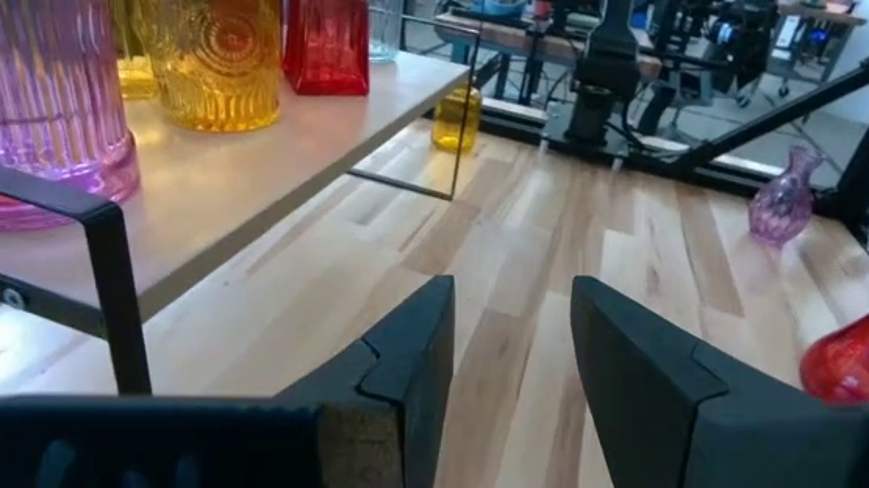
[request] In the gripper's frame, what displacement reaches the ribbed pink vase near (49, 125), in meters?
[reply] It's 0.152 meters left, 0.025 meters up and 0.070 meters forward.
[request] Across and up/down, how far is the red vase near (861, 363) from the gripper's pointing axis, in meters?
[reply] The in-plane displacement from the gripper axis to the red vase near (861, 363) amounts to 0.252 meters right and 0.157 meters down.
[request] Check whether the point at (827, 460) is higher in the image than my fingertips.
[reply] Nope.
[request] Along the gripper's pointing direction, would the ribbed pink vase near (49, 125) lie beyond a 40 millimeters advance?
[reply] Yep.
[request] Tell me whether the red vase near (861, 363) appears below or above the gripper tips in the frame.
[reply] The red vase near (861, 363) appears below the gripper tips in the frame.
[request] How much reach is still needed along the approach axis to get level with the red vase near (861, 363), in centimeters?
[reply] 18.8 centimeters more.
